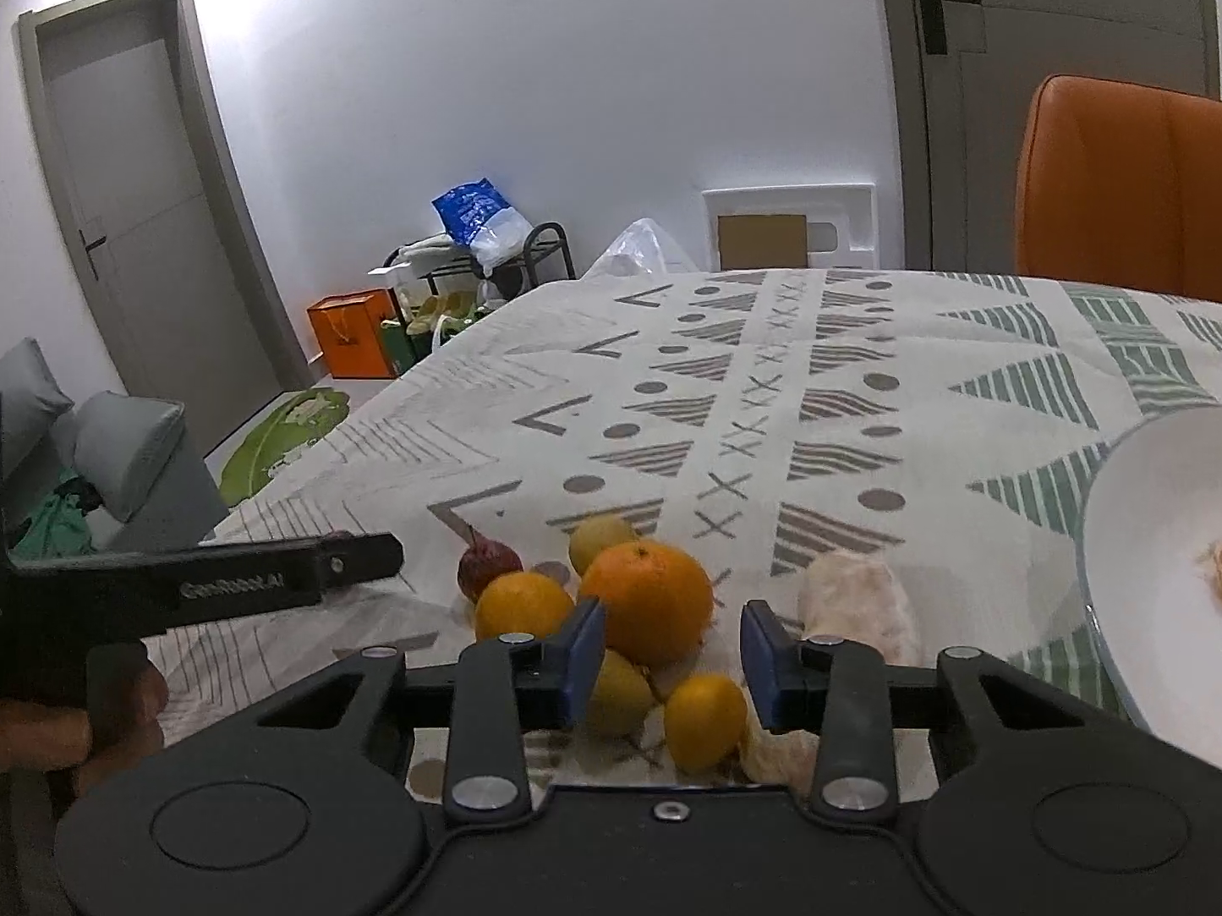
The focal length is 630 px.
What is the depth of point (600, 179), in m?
1.703
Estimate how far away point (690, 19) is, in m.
1.338
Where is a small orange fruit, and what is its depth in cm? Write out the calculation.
Pixel: (655, 595)
Edge pixels: (620, 544), (683, 657)
Size in the image = √((683 − 620)² + (657 − 544)²) = 129 px
Actual size ≈ 4.1 cm
Distance = focal length × actual size ÷ size in the image = 630 × 4.1 ÷ 129 = 20.0 cm
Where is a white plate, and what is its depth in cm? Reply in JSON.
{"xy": [1186, 479], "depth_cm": 18.1}
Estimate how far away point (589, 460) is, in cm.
29.6
